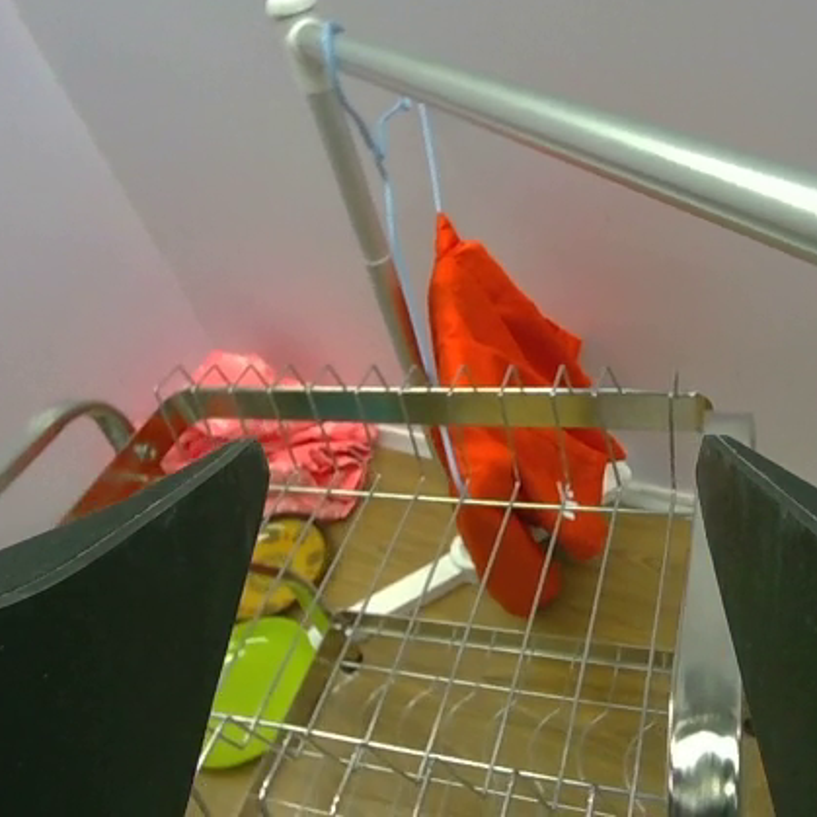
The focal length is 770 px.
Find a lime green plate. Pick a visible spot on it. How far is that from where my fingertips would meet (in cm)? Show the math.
Where the fingertips would meet: at (477, 454), depth ≈ 14.9 cm
Lime green plate: at (272, 652), depth ≈ 76.9 cm
Ahead = object depth − fingertip depth = 76.9 − 14.9 = 62.0 cm
Right of the fingertips ≈ -23.3 cm
Down from the fingertips ≈ 28.3 cm
Straight-line distance = √(ahead² + right² + down²) = √(62.0² + (-23.3)² + 28.3²) = 72.0 cm
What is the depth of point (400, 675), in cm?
72.4
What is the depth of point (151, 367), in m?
1.041
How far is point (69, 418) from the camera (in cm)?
44.2
